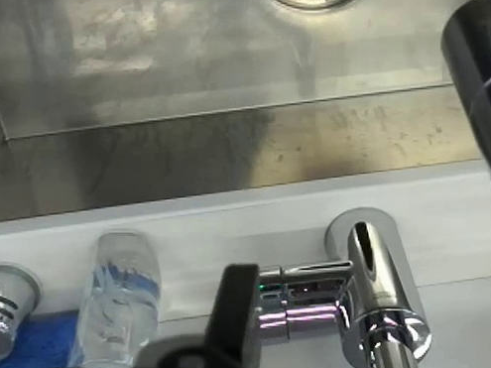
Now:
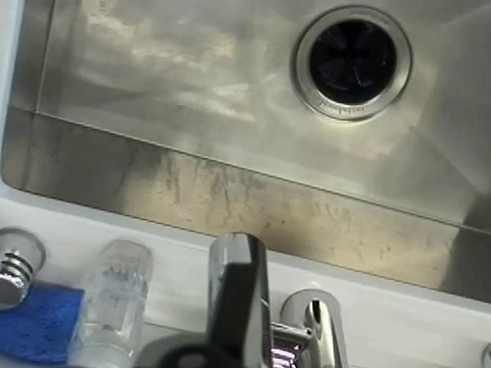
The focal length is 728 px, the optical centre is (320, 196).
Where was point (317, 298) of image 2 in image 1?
[361, 219]
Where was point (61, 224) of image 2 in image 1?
[41, 242]
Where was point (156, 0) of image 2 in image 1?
out of view
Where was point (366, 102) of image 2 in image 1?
out of view
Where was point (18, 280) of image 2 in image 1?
[0, 323]
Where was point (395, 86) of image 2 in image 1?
out of view
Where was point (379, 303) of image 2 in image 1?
[438, 196]
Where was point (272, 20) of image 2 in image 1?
out of view
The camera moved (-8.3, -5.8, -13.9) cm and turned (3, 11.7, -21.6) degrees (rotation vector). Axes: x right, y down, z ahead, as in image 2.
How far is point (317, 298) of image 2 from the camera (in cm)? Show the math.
Match in image 1: (361, 219)
Lens distortion: small
Without the rotation = (361, 219) rotated by (-3, -11.7, 21.6) degrees = (196, 243)
Parallax in x = 196 - 317 = -121 px
Pixels from centre = 196 - 320 = -124 px
Depth = (focal length × move right - pixels from centre × move ahead) / parallax = (728 × (-8.3) - (-124) × (-13.9)) / (-121) = (-6042.4 - 1723.6) / (-121) = -7766 / (-121) = 64.2 cm
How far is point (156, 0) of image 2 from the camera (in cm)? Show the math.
Match in image 1: out of view, so can't triangulate
Depth ≈ 67.7 cm
